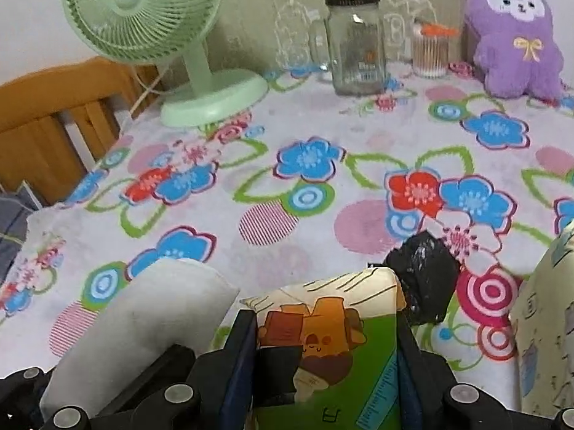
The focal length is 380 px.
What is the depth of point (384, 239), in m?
0.298
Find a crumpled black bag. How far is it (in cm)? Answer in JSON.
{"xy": [421, 278], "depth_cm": 22.0}
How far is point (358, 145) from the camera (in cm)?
40.2
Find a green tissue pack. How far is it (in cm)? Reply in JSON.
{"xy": [323, 397], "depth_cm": 9.3}
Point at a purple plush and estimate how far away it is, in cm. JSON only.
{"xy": [517, 33], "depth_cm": 41.0}
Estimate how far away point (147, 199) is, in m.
0.386
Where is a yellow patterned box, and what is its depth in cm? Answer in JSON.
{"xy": [557, 315], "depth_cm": 14.4}
